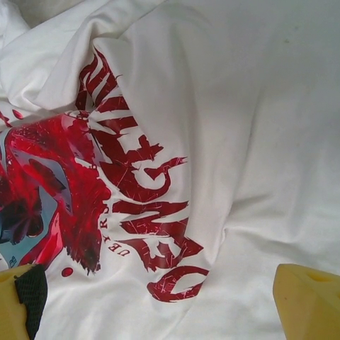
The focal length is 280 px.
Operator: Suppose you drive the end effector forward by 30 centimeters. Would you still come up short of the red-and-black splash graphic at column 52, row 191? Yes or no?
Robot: No
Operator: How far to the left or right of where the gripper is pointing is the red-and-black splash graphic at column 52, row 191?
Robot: Roughly 9 centimeters left for the red-and-black splash graphic at column 52, row 191.
